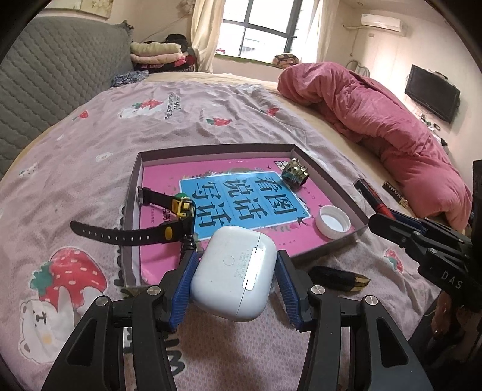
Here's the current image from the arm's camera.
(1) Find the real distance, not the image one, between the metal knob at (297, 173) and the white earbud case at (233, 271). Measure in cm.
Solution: About 22.5 centimetres
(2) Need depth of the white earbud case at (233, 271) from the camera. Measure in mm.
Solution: About 96 millimetres
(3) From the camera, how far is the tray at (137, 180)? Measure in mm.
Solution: About 236 millimetres
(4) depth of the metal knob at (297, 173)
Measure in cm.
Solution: About 28.0 centimetres
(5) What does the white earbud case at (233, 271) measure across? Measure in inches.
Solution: About 1.7 inches
